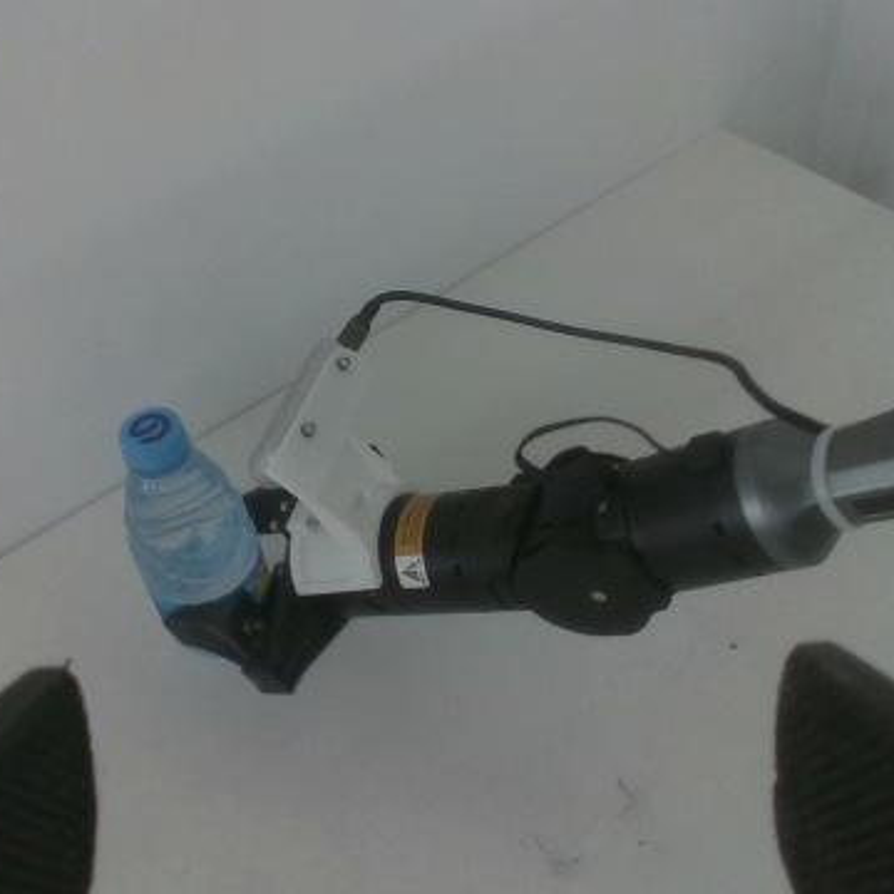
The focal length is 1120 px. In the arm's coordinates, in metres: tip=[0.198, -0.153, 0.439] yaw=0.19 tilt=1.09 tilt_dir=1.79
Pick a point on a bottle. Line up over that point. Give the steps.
Bottle: pixel (189, 537)
Where the gripper would land: below the picture
Offset right in the picture: about -0.130 m
Offset up in the picture: about 0.279 m
Picture right, in the arm's axes = (cos(yaw), sin(yaw)) = (cos(0.19), sin(0.19)) = (0.982, 0.189)
Picture up, in the arm's axes = (-sin(yaw), cos(yaw)) = (-0.189, 0.982)
Move = offset right * picture right + offset up * picture up = -0.130 * (0.982, 0.189) + 0.279 * (-0.189, 0.982) = (-0.180, 0.249) m
Target = tip + move = (0.198, -0.153) + (-0.180, 0.249) = (0.018, 0.096) m
Distance to move = sqrt((-0.180)^2 + 0.249^2) = 0.307 m
Already lined up (within 0.02 m)? 0.307 >= 0.02, so no
